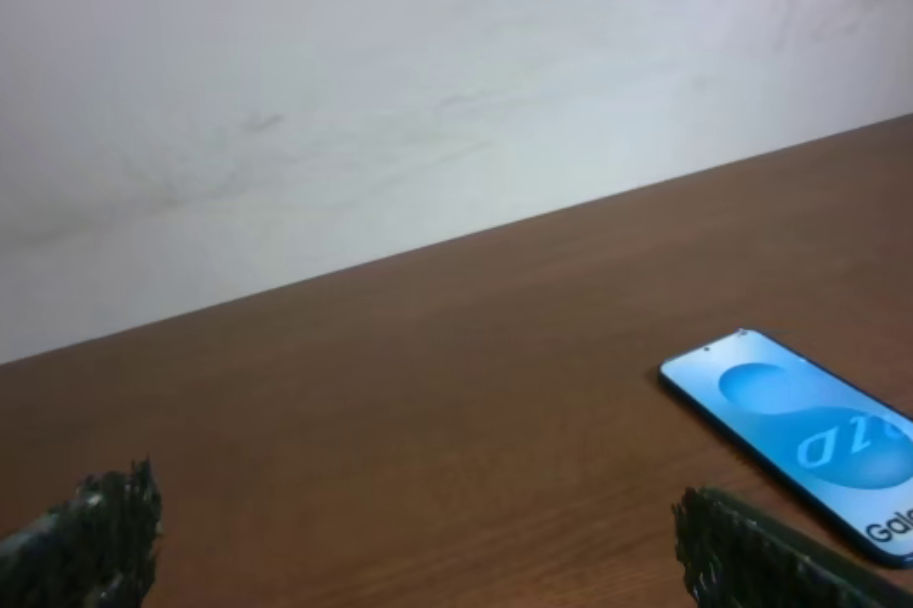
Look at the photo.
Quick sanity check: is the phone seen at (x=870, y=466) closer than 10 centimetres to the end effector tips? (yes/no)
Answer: no
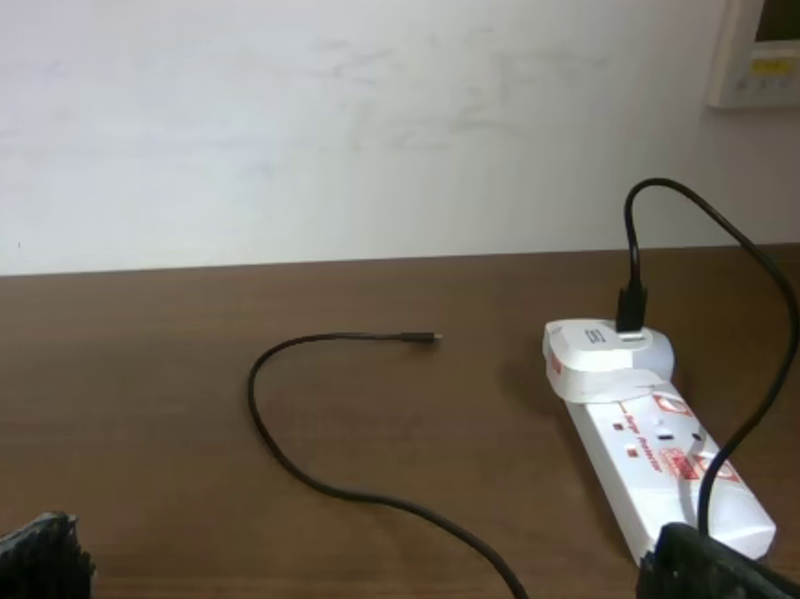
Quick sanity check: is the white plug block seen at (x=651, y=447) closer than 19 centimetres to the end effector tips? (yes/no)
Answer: no
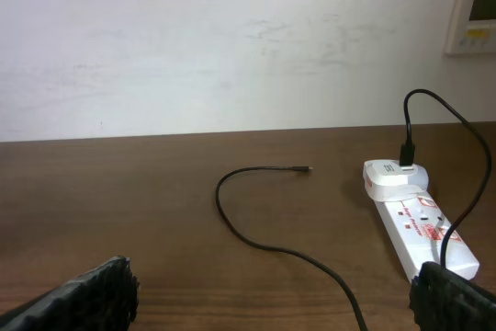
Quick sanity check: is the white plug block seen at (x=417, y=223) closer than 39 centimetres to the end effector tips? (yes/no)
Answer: yes
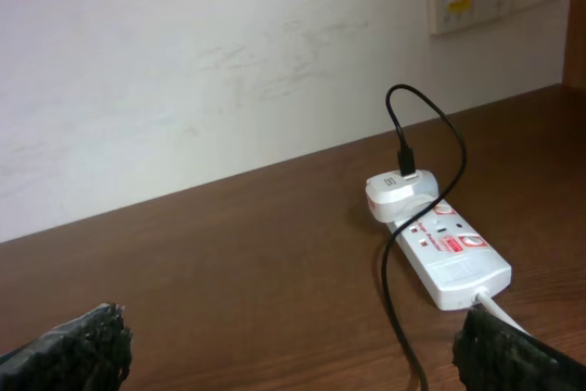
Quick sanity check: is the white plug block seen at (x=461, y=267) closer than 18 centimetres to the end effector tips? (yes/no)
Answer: no
